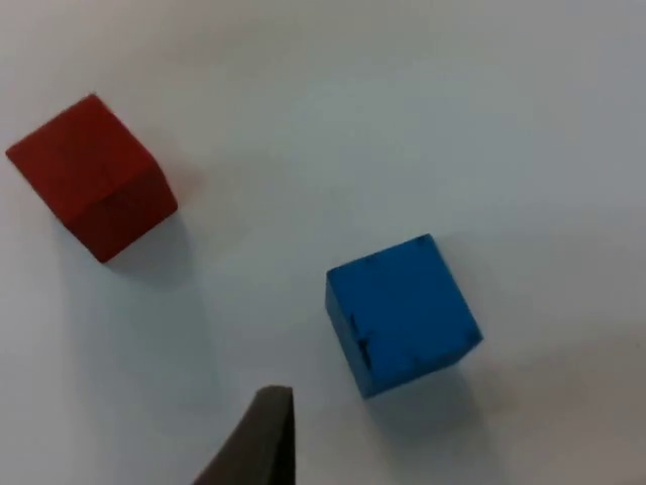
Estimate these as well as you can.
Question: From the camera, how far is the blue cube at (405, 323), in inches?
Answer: 9.7 inches

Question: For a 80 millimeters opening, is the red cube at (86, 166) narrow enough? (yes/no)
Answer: Yes

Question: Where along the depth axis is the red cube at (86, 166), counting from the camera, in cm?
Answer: 26.9 centimeters

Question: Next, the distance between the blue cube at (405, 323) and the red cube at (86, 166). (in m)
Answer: 0.153 meters

